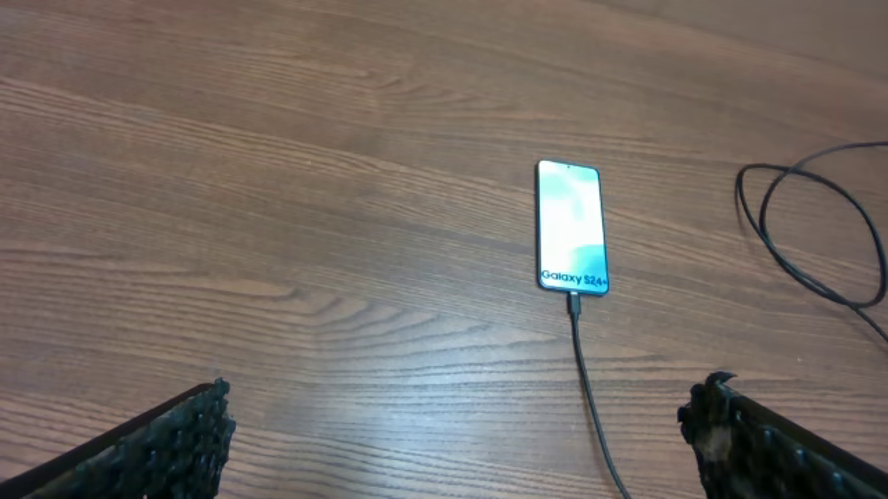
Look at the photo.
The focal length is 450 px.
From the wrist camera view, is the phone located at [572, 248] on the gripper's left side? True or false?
False
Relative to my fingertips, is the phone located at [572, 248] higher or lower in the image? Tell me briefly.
In the image, the phone located at [572, 248] appears higher than the fingertips.
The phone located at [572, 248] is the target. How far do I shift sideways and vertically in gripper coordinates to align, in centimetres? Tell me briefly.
It's 13.4 cm right and 13.6 cm down.
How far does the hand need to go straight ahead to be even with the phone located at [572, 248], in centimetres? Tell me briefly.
Around 35.8 cm forward.
